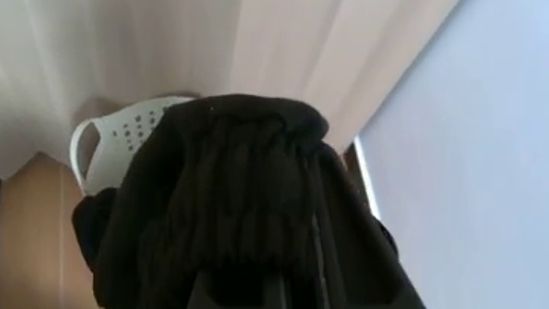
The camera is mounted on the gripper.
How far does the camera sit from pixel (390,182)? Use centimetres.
129.7 centimetres or so.
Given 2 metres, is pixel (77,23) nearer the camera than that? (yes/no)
Yes.
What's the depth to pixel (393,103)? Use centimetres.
Roughly 124.9 centimetres from the viewpoint.
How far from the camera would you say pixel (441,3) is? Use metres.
Estimated at 0.948 metres.
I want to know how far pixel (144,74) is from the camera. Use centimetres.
About 103.6 centimetres.
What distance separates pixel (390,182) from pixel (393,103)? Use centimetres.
Best guess: 20.5 centimetres.
